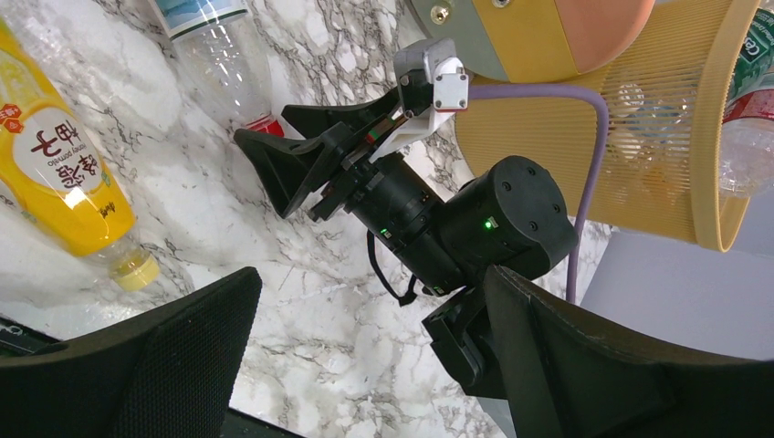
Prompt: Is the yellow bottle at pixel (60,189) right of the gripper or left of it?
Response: left

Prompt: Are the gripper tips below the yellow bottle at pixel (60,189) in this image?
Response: yes

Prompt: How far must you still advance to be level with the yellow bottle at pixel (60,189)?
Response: around 92 millimeters

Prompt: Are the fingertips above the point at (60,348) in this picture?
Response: yes

